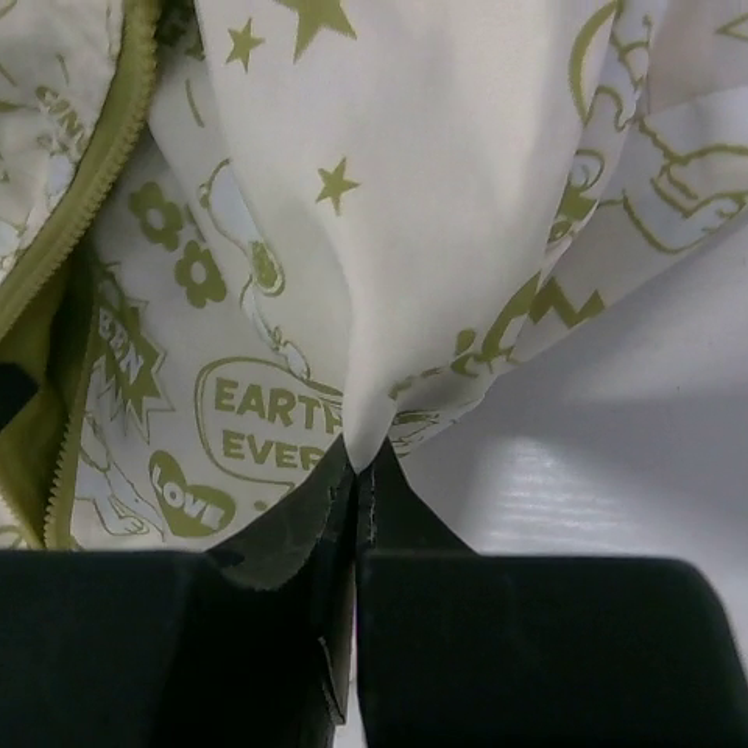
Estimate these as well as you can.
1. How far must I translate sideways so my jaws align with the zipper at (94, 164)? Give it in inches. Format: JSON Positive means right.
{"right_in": -2.4}
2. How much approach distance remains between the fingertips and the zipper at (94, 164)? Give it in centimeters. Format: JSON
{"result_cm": 4.4}
